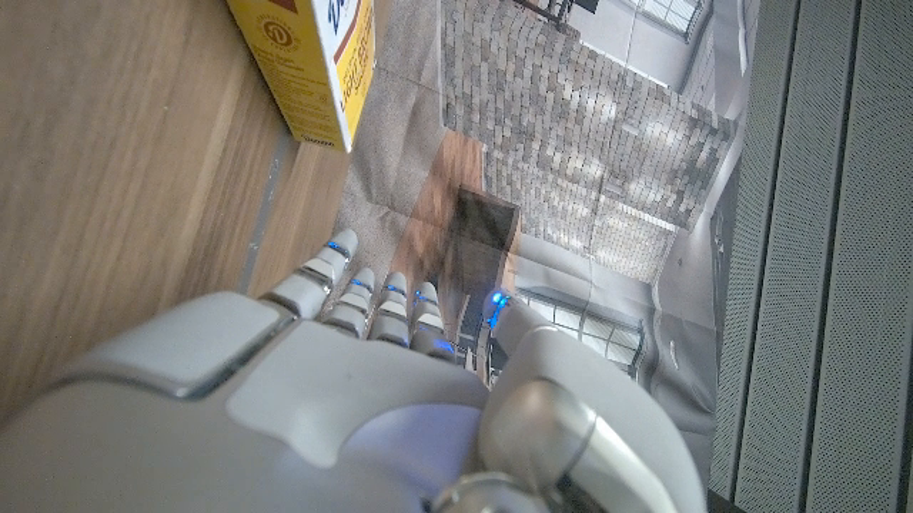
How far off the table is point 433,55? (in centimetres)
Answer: 8.6 cm
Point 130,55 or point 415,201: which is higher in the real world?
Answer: point 415,201
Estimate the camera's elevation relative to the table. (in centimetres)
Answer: 11.1 cm
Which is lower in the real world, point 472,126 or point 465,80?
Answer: point 465,80
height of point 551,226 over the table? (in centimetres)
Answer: 37.9 cm
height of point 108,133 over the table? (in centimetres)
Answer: 0.0 cm
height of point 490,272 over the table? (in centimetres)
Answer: 27.9 cm
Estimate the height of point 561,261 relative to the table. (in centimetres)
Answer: 41.2 cm
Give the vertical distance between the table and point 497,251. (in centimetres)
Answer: 28.4 cm
